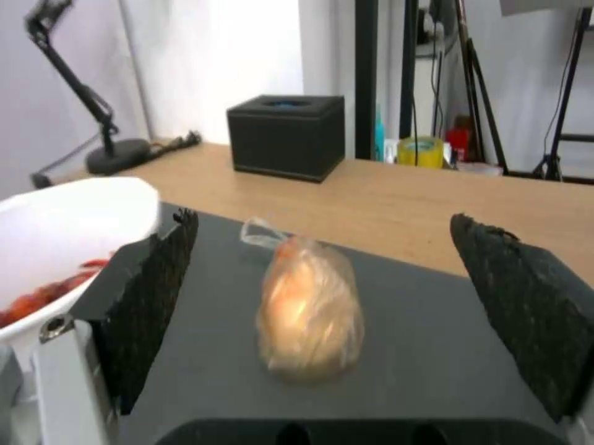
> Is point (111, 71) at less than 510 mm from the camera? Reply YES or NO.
NO
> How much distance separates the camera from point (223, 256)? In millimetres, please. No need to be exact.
393 mm
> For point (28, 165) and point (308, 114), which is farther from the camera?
point (28, 165)
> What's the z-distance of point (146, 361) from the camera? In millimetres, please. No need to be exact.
88 mm
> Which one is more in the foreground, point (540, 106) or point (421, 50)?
point (421, 50)
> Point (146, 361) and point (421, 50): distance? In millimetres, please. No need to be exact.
1723 mm
